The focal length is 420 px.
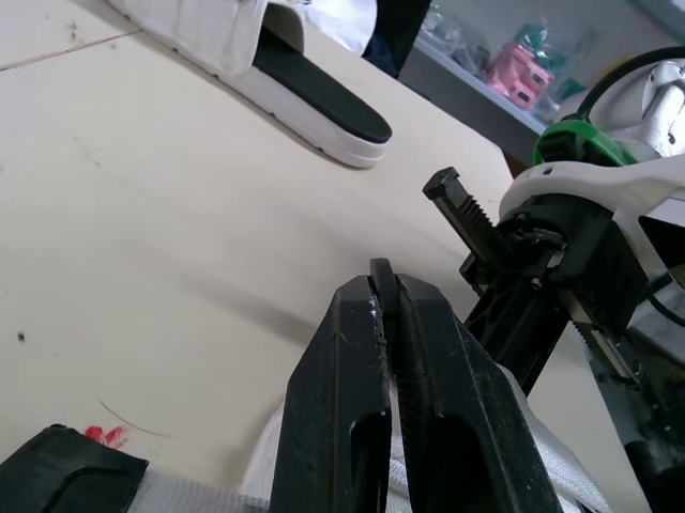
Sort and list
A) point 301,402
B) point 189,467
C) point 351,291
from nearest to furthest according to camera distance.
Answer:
point 301,402, point 351,291, point 189,467

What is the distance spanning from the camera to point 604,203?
155 millimetres

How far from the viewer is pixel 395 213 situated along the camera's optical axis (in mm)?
300

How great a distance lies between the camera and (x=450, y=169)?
162 millimetres

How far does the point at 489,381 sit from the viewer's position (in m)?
0.065

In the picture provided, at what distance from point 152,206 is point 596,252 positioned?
17.8 cm

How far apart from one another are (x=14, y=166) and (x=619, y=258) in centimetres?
23.1

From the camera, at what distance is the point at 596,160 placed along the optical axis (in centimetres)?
17.2

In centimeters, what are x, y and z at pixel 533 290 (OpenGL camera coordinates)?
(7.3, -1.3, -16.1)

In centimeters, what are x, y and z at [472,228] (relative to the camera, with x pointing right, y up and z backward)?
(5.1, 1.2, -16.5)

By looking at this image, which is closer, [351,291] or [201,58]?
[351,291]

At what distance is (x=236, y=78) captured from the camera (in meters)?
0.291

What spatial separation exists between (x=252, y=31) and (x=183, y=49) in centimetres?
5.1

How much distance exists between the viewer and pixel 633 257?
0.155 m

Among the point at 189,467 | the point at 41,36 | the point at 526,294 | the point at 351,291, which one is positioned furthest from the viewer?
the point at 41,36

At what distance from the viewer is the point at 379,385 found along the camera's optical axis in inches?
2.48

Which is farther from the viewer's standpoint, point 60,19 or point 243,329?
point 60,19

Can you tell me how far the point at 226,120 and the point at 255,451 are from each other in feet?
0.679

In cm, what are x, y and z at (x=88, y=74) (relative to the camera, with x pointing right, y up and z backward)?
(-14.0, 10.1, -22.7)

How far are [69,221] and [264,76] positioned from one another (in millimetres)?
181

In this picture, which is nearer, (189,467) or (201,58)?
(189,467)

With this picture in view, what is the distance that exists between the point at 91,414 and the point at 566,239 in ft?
0.542

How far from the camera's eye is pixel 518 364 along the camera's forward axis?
15.3cm
